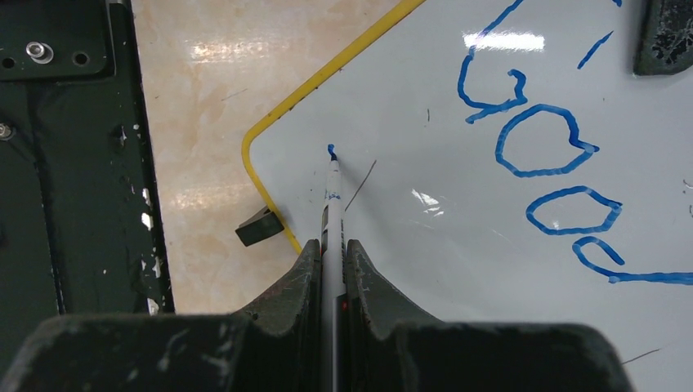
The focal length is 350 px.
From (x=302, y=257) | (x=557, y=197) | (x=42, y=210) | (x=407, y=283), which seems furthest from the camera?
(x=42, y=210)

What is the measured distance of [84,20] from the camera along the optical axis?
223 millimetres

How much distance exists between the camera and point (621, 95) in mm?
116

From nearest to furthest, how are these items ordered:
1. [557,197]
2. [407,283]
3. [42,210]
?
[557,197] < [407,283] < [42,210]

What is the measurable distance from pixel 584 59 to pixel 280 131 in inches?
5.48

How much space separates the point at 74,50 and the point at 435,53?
0.740 feet

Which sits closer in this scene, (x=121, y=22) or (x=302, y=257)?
(x=302, y=257)

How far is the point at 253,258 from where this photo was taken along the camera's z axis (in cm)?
25.0

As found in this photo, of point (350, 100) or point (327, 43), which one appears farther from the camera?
point (327, 43)

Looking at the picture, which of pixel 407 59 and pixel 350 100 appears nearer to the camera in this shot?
pixel 407 59

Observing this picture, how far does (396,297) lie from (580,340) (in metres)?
0.052

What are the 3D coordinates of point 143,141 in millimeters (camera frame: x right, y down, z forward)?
(-137, -38, 237)

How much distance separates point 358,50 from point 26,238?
0.771 ft

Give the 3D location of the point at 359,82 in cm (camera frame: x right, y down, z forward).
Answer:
(0.6, -5.2, 16.0)

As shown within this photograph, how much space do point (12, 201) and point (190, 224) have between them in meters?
0.105

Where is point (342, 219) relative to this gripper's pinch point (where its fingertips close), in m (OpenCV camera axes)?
(0.002, -0.012, 0.002)

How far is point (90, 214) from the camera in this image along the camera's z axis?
0.229 metres

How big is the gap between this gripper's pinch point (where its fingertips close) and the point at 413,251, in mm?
51

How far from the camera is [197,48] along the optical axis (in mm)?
243

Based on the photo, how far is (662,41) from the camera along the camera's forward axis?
102mm

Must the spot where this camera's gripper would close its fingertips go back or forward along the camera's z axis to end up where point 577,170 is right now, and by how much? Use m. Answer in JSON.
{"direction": "back", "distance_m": 0.018}

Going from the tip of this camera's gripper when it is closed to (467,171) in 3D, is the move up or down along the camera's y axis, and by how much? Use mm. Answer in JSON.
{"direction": "up", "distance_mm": 32}

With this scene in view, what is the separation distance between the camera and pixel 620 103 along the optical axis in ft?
0.383

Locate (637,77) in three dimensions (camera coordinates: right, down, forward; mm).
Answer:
(93, -39, 112)

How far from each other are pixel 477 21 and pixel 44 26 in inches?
10.03

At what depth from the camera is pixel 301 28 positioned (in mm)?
255

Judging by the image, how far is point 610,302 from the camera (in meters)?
0.143
